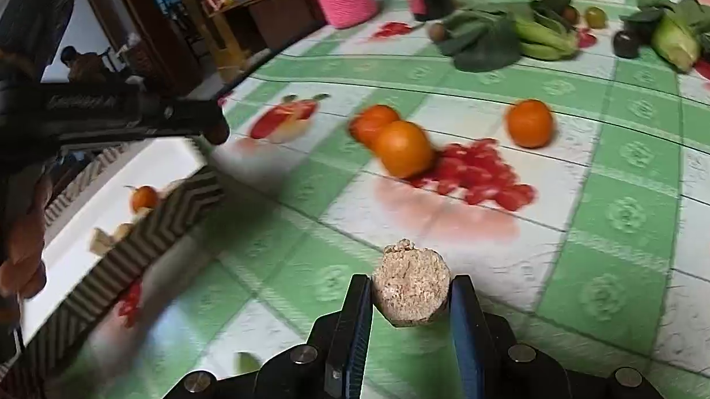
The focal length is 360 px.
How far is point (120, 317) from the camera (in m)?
0.202
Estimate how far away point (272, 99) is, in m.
0.371
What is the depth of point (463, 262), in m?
0.171
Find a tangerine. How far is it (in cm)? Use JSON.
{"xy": [531, 121], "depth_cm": 19.6}
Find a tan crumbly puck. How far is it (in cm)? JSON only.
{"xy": [408, 277], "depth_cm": 11.8}
